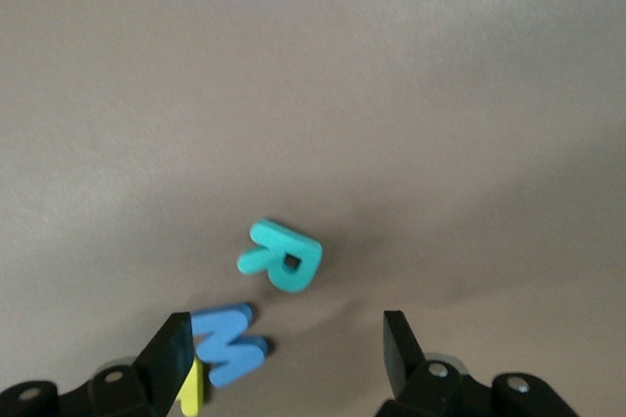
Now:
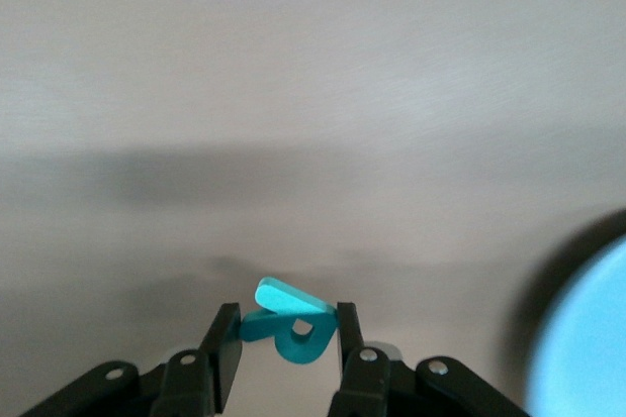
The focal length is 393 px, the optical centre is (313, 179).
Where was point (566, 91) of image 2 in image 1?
out of view
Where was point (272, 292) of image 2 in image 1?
moved
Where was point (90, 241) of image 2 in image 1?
out of view
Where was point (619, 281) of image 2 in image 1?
out of view
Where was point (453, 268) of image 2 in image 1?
out of view
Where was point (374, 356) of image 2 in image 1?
on the gripper
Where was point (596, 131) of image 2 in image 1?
out of view
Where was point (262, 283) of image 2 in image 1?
moved
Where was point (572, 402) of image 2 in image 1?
out of view
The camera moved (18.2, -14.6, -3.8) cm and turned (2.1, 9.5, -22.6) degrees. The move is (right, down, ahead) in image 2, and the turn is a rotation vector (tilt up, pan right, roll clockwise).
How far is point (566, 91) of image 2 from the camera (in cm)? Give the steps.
Same point in image 1: out of view, so can't triangulate
Depth ≈ 20.3 cm
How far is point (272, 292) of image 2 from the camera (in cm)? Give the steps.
Same point in image 1: it moved, so can't triangulate
Depth ≈ 14.2 cm
